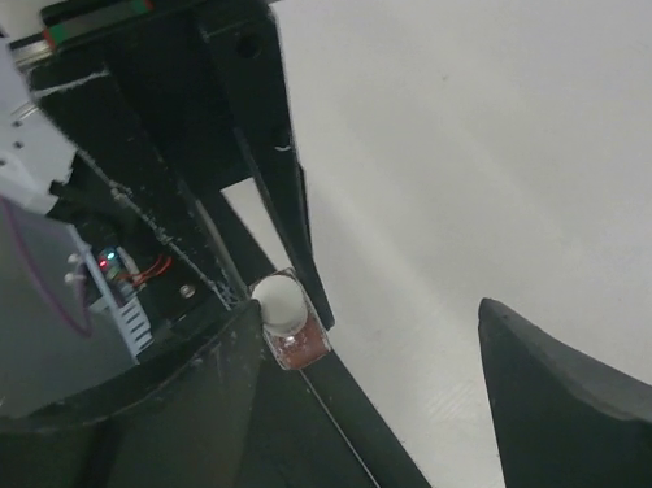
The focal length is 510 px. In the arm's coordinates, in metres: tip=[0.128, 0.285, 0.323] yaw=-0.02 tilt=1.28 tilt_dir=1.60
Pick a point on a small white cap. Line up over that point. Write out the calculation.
Small white cap: at (279, 296)
Where the gripper would land: (438, 410)
Gap right in the image ≈ -0.034 m
Gap up in the image ≈ 0.011 m
Image right, in the arm's axes = (cos(yaw), sin(yaw)) = (cos(-0.02), sin(-0.02)) = (1.000, -0.020)
Image up, in the arm's axes = (-sin(yaw), cos(yaw)) = (0.020, 1.000)
Move = gap right * image right + gap up * image up = -0.034 * (1.000, -0.020) + 0.011 * (0.020, 1.000) = (-0.034, 0.012) m
New position = tip + move = (0.128, 0.285) + (-0.034, 0.012) = (0.094, 0.297) m
Distance to move = sqrt((-0.034)^2 + 0.012^2) = 0.036 m
Lined up before the move (within 0.02 m)? 0.036 >= 0.02, so no
